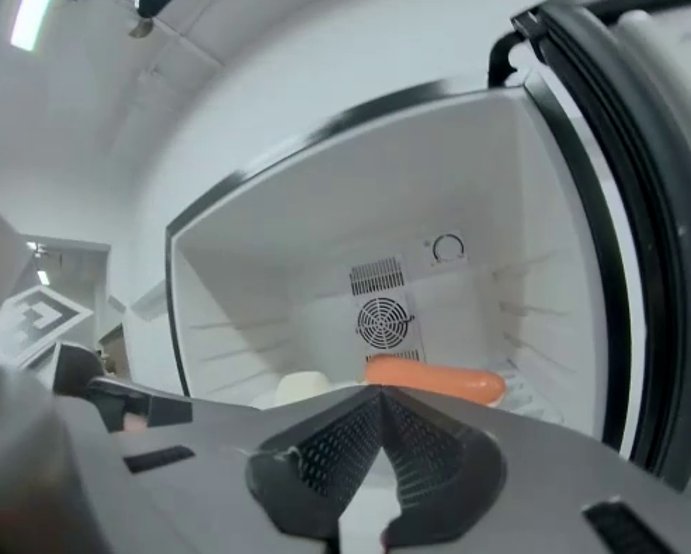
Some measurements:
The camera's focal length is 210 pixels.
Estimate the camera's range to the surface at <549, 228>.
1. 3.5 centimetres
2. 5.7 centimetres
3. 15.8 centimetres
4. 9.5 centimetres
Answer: 4
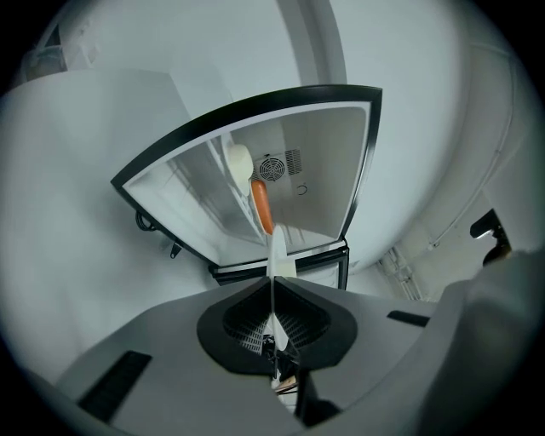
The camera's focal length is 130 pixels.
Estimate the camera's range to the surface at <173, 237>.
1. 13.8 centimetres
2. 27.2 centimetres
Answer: 2
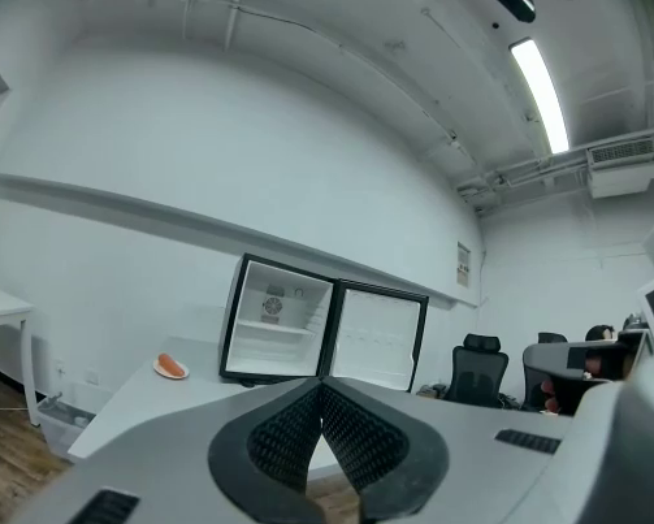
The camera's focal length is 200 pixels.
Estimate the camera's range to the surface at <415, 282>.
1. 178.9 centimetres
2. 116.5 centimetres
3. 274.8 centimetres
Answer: 1
